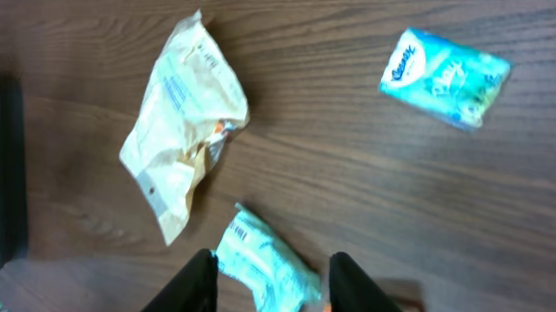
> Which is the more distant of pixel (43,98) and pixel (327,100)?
Pixel (43,98).
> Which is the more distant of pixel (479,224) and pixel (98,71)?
Pixel (98,71).
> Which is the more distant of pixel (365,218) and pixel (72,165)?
Pixel (72,165).
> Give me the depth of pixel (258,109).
0.330 m.
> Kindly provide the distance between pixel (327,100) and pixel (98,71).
0.349 m.
